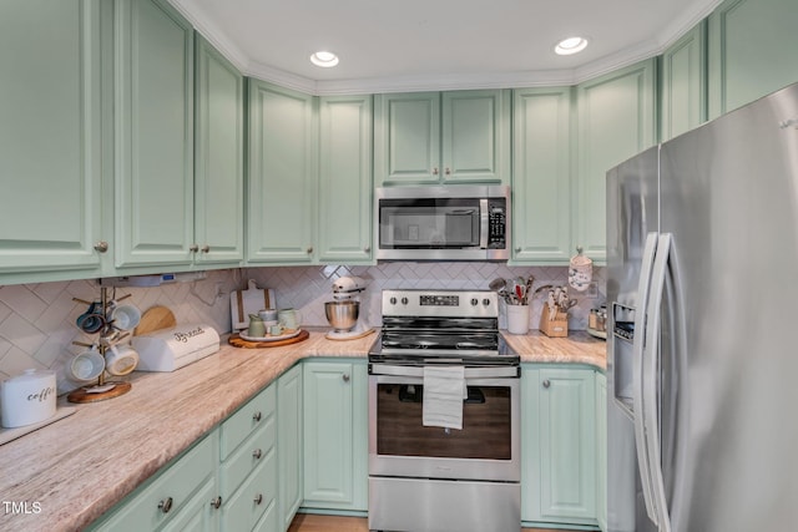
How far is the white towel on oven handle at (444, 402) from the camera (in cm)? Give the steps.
Edge pixels: (445, 366), (445, 428)
True size ≈ 30.2 cm
Apparent size = 428 − 366 = 62 px
Focal length ≈ 370 px
Depth = focal length × true size / apparent size = 370 × 30.2 / 62 = 180.2 cm
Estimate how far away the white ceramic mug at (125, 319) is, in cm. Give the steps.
Edge pixels: (110, 316), (140, 316)
True size ≈ 11.1 cm
Apparent size = 140 − 110 = 30 px
Depth = focal length × true size / apparent size = 370 × 11.1 / 30 = 136.9 cm
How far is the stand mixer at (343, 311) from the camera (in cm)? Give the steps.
Edge pixels: (349, 275), (349, 340)
True size ≈ 38.6 cm
Apparent size = 340 − 275 = 65 px
Depth = focal length × true size / apparent size = 370 × 38.6 / 65 = 219.7 cm
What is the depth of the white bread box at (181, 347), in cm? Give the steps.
Edge pixels: (138, 357), (219, 336)
True size ≈ 35.5 cm
Apparent size = √((219 − 138)² + (357 − 336)²) = 84 px
Depth = focal length × true size / apparent size = 370 × 35.5 / 84 = 156.4 cm
